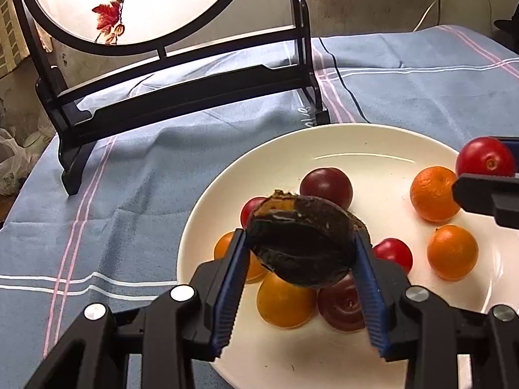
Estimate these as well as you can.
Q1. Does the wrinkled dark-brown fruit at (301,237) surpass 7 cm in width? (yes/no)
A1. no

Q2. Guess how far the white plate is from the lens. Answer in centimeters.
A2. It's about 15.0 cm away.

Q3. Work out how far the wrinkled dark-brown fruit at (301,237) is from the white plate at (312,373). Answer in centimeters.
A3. Around 11.8 cm, point to point.

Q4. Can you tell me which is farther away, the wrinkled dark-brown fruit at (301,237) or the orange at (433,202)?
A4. It's the orange.

